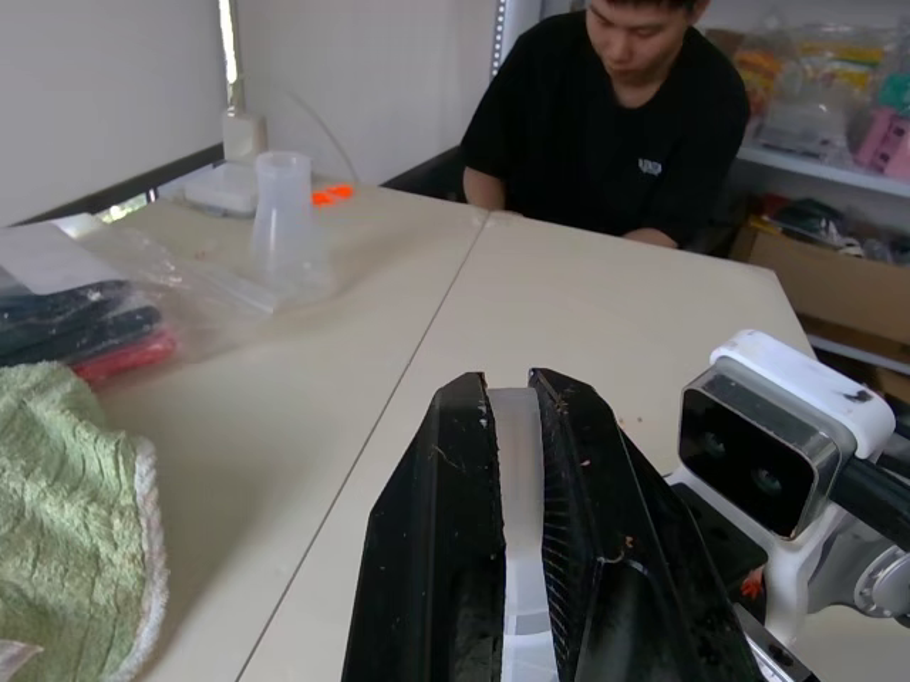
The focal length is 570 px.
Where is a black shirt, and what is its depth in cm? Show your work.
Pixel: (612, 122)
Opposite edges: (484, 97), (737, 149)
Size in the image = sqrt((737 - 484)^2 + (149 - 97)^2) = 258 px
True size: about 44.5 cm
Depth = focal length * true size / size in the image = 570 * 44.5 / 258 = 98.3 cm
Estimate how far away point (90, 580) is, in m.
0.27
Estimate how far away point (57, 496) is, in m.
0.27
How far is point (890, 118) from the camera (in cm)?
143.2
